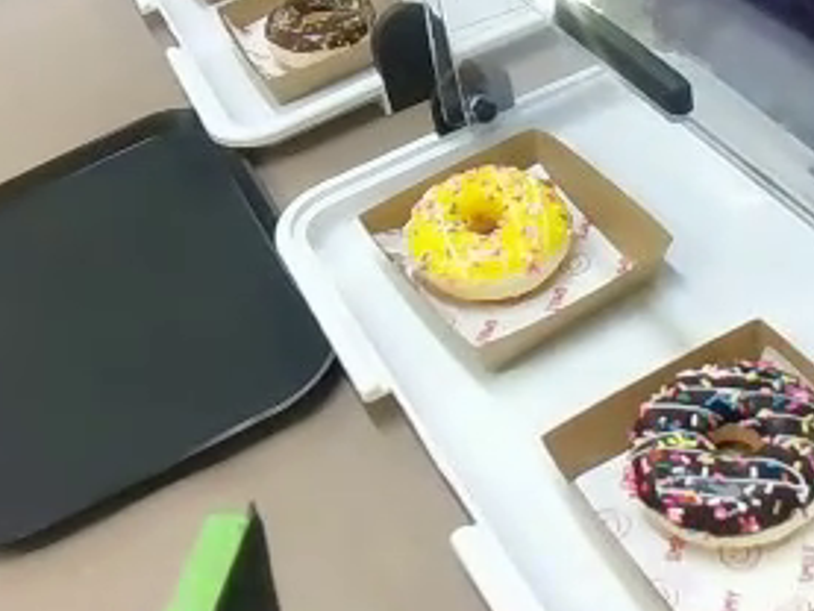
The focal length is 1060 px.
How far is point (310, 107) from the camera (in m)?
0.739
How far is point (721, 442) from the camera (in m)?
0.464
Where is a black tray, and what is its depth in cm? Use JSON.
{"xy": [107, 309], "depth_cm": 64.2}
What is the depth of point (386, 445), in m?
0.530
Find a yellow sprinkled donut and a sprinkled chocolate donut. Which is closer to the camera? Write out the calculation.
Yellow sprinkled donut: at (492, 230), depth ~ 60.6 cm
Sprinkled chocolate donut: at (733, 445), depth ~ 46.1 cm
Depths: 46.1 < 60.6
Answer: sprinkled chocolate donut
